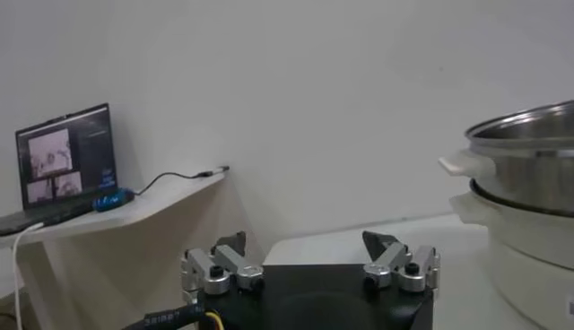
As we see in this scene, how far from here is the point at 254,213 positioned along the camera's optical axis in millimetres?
793

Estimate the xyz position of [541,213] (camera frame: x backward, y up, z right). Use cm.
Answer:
(-27.6, -4.4, 23.8)

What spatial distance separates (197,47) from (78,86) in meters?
0.407

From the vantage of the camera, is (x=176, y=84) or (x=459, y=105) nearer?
(x=459, y=105)

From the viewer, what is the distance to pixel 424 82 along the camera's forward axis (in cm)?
63.6

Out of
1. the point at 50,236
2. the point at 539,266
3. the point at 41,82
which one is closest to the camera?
the point at 539,266

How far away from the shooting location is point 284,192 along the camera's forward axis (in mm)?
761

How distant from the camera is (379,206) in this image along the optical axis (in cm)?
71.2

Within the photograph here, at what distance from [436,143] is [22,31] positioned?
118.9cm

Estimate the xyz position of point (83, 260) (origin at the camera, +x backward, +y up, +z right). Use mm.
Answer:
(-962, -305, -680)

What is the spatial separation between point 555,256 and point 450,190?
399 mm

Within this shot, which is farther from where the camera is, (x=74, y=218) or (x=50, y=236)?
(x=74, y=218)

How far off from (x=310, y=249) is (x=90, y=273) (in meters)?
0.787

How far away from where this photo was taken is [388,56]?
64.4cm

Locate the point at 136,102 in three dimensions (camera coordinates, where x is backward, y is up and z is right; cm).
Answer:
(-81.9, 18.2, -42.8)

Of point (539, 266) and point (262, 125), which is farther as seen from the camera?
point (262, 125)

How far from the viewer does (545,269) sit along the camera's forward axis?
295 mm

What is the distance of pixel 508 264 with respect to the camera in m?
0.341

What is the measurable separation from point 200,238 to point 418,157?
0.619 m

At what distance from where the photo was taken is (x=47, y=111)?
0.899m

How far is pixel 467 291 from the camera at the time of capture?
1.343ft

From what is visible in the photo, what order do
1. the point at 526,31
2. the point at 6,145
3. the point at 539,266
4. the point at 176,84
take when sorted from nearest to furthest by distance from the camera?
the point at 539,266
the point at 526,31
the point at 176,84
the point at 6,145

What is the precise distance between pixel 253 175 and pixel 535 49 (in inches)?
26.12
